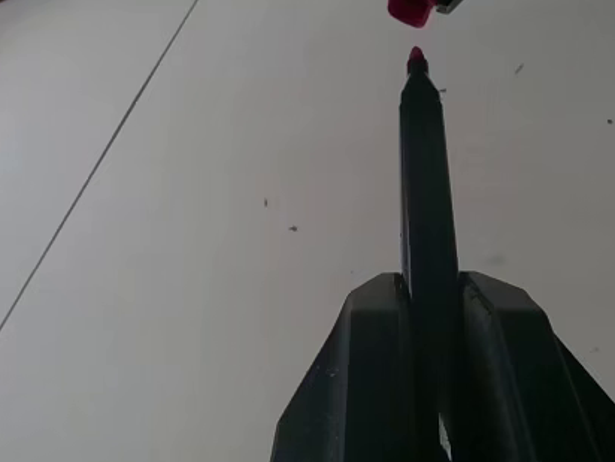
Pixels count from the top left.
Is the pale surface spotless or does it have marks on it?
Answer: It has a few small dark specks on it.
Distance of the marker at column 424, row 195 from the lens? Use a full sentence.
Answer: From where the picture was taken, the marker at column 424, row 195 is about 10.1 cm away.
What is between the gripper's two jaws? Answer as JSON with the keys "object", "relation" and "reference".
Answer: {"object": "dark pen-like stick with a red tip", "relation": "between", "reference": "gripper jaws"}
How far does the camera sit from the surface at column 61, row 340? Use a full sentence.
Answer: The picture puts the surface at column 61, row 340 at a depth of 22.0 cm.
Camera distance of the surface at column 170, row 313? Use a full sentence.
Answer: Along the camera's viewing axis, the surface at column 170, row 313 is 20.8 cm out.
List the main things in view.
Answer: Dark gripper jaws, a dark pen-like stick with a red tip, part of a red object, a pale surface
